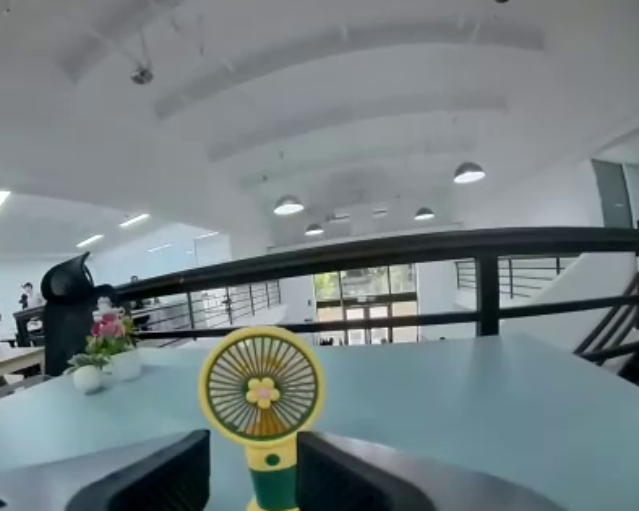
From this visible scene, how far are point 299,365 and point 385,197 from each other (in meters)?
6.351

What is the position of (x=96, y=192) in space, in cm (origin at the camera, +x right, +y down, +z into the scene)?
(-251.3, -89.5, 214.9)

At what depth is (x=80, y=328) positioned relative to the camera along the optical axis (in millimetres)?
609

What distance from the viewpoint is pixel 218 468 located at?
16.9 centimetres

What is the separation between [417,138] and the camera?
4726mm

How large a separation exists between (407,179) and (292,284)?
4133 mm

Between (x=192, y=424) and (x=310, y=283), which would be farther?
(x=310, y=283)

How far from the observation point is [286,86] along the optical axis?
3.252m

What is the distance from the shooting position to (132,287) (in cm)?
77.7

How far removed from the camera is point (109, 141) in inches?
95.51

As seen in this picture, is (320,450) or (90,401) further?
(90,401)

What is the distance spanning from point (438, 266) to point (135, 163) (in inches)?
288.35

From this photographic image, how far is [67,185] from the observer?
1763 mm

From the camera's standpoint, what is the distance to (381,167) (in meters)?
5.544

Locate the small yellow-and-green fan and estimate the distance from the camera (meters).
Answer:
[261,391], 0.123 meters

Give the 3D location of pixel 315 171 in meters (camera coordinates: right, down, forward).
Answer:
(-0.049, -1.847, 5.450)

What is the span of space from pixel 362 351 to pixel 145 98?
12.450 ft

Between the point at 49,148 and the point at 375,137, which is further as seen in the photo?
the point at 375,137
